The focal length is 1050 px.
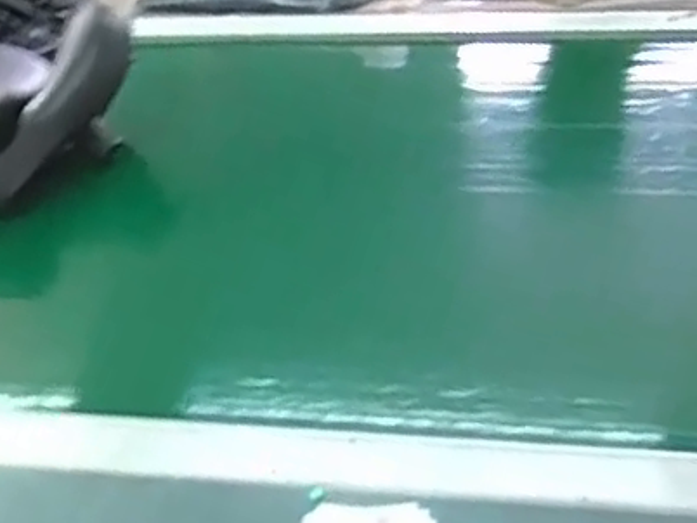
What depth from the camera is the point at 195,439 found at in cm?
58.8

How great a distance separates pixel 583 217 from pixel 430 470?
3.057 ft

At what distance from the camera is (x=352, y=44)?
100.5 centimetres

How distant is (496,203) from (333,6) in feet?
1.826

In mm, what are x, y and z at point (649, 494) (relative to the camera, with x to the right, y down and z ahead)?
(153, 119, 533)

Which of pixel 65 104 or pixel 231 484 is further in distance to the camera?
pixel 65 104

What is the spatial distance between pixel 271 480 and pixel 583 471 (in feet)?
0.545

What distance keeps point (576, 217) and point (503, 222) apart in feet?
0.372

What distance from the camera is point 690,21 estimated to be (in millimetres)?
913

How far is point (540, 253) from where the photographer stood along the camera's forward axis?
4.811 ft

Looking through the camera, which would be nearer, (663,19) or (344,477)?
(344,477)

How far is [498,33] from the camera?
3.131 ft

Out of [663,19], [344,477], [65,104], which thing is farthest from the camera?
[663,19]

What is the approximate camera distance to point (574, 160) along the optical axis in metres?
1.422

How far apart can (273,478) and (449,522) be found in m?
0.100

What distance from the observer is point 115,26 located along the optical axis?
0.821 metres

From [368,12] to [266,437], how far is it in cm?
54.9

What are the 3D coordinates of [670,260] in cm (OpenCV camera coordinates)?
(41.2, -0.1, 133.6)

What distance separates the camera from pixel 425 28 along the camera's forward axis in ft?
3.216

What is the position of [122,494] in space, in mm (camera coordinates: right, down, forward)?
(-122, 125, 568)

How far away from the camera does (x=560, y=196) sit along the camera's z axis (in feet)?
4.733

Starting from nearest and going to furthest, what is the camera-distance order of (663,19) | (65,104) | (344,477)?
(344,477)
(65,104)
(663,19)
